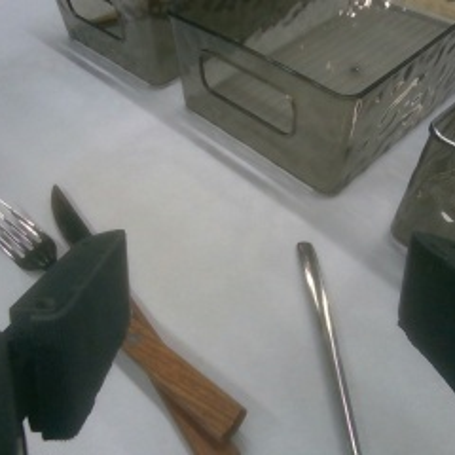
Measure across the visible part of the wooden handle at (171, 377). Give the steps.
Real size ≈ 1.5 cm
Endpoints: (161, 389), (186, 363)
Apparent size = sqrt((186 - 161)^2 + (389 - 363)^2) = 36 px
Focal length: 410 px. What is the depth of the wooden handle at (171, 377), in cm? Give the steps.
Distance from the camera = focal length * real size / apparent size = 410 * 1.5 / 36 = 17.1 cm
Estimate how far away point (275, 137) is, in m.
0.266
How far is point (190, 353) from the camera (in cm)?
20.9
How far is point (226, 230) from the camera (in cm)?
25.6
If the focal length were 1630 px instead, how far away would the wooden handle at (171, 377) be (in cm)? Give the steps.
Distance from the camera = focal length * real size / apparent size = 1630 * 1.5 / 36 = 67.9 cm
